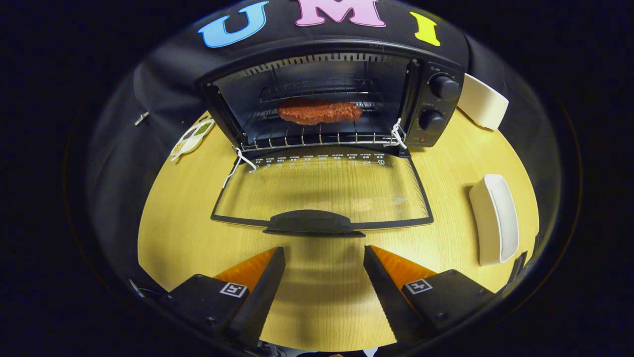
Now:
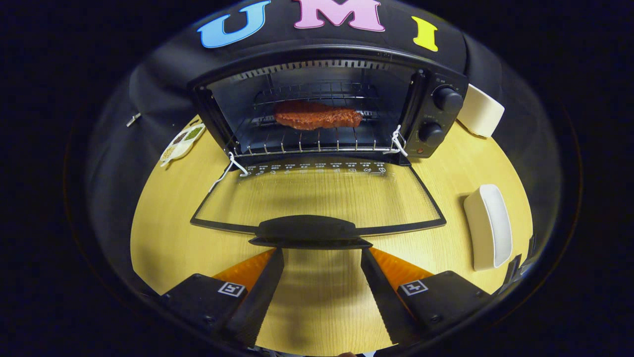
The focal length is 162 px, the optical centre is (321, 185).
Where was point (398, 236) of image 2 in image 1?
[402, 230]
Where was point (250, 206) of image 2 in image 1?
[257, 200]
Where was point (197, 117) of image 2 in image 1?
[206, 113]
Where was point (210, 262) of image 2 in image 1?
[216, 258]
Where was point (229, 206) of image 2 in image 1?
[237, 199]
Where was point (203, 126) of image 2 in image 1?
[212, 122]
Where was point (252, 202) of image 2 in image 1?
[259, 196]
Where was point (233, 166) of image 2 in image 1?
[241, 160]
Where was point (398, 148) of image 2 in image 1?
[398, 142]
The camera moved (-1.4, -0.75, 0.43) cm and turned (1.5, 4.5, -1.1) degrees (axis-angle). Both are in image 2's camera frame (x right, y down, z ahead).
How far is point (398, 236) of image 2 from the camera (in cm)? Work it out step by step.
Same point in image 1: (402, 230)
Lens distortion: too large to triangulate
Estimated depth: about 18.2 cm
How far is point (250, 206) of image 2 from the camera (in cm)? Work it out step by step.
Same point in image 1: (257, 200)
Lens distortion: small
Corrected for the turn = (257, 200) rotated by (-1.5, -4.5, 1.1) degrees = (241, 203)
Disparity in x = 241 - 250 = -9 px, too small to triangulate
Estimated depth: about 22.4 cm
